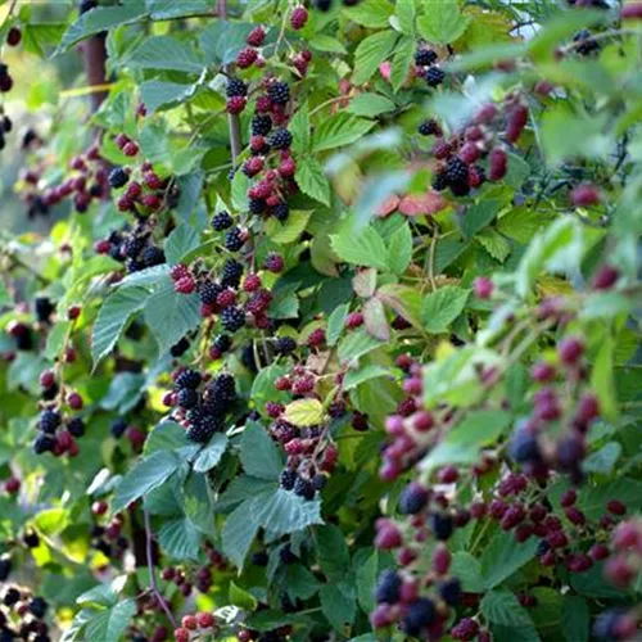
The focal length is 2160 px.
**I'd like to know which is nearer the camera: the cluster of black berries at pixel x=69, y=188 or the blackberry at pixel x=419, y=616.**
blackberry

**Wider than 4 cm? I mean the berry cluster at pixel x=202, y=402.**
Yes

**What's the 3D distance the green leaf at pixel x=468, y=438 to the cluster of black berries at pixel x=69, y=188 (cm)?**
105

